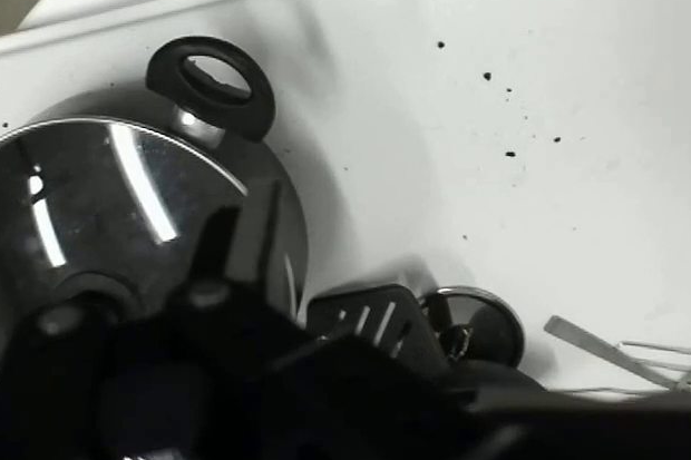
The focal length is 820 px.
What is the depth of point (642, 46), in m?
0.552
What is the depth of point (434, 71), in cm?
57.5
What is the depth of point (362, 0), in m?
0.565
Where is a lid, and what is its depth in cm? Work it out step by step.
Pixel: (83, 217)
Opposite edges: (38, 123), (110, 296)
Span in the image = √((110 − 38)² + (296 − 123)²) = 187 px
Physical span ≈ 11.8 cm
Depth = focal length × physical span / span in the image = 820 × 11.8 / 187 = 51.7 cm
